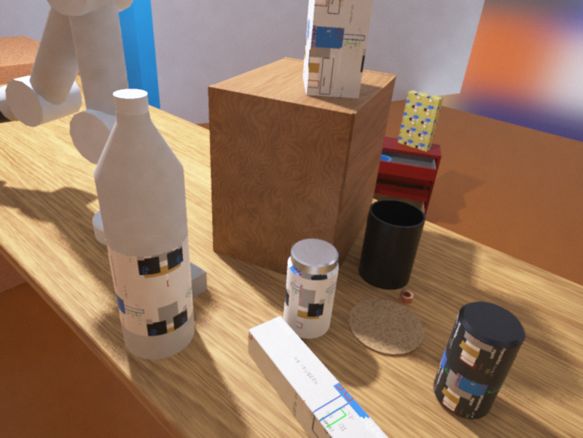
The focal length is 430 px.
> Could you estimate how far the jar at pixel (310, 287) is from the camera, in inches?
20.4in
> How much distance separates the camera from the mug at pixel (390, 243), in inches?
24.6in
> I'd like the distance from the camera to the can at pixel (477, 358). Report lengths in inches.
17.2in
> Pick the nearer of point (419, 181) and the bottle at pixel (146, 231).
the bottle at pixel (146, 231)
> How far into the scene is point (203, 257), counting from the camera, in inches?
27.9in
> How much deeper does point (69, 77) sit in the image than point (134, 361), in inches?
6.6in
